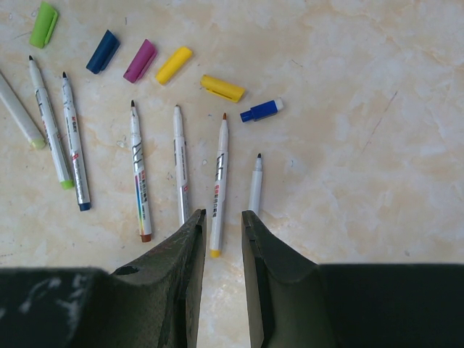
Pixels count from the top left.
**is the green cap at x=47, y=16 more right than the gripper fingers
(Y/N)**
N

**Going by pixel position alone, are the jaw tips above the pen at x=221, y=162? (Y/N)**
N

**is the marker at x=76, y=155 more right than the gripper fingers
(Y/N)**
N

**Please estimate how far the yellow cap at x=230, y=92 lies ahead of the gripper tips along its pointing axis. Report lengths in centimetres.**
Approximately 14.7 cm

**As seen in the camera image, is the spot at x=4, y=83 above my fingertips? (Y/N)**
Y

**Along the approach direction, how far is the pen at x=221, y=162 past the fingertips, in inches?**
Approximately 3.9 in

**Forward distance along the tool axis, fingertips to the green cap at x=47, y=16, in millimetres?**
Approximately 209 mm

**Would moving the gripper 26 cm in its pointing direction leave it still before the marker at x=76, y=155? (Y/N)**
N

